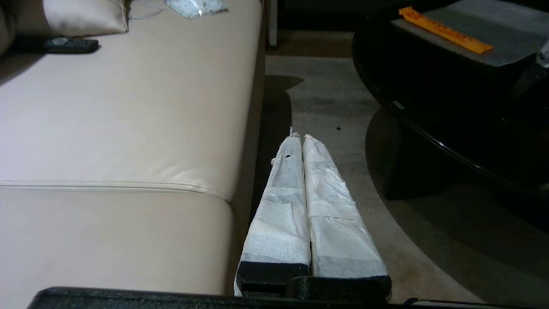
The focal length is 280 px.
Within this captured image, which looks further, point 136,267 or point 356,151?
point 356,151

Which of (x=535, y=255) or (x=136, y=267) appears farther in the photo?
(x=535, y=255)

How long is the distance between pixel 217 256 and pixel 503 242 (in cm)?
86.1

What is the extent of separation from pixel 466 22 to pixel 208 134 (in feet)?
2.660

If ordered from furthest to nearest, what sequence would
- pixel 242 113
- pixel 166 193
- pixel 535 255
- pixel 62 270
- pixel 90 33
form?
1. pixel 535 255
2. pixel 90 33
3. pixel 242 113
4. pixel 166 193
5. pixel 62 270

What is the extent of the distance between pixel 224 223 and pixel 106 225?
145 mm

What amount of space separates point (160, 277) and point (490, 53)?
2.694ft

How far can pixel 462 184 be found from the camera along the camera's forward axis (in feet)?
3.013

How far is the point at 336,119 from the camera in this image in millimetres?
1148

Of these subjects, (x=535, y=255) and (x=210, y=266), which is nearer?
(x=210, y=266)

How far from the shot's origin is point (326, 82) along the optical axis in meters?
1.339

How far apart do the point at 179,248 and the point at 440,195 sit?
33.77 inches

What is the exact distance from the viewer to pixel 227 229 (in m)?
0.353

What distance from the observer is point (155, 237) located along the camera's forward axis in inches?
13.13

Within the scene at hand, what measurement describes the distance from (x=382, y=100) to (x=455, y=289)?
53.6 centimetres

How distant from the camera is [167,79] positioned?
55.4 cm

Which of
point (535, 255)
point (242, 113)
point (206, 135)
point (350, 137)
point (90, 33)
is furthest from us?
point (350, 137)

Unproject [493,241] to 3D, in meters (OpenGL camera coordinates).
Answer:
(0.624, -0.236, -0.785)

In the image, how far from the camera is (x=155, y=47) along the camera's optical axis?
63.8 centimetres

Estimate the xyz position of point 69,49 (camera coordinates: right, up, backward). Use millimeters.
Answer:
(-461, 248, -620)

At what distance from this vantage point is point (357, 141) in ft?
3.467

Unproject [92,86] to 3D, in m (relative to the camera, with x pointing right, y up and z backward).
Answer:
(-0.354, 0.141, -0.538)

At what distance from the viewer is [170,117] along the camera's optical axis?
47.8 centimetres
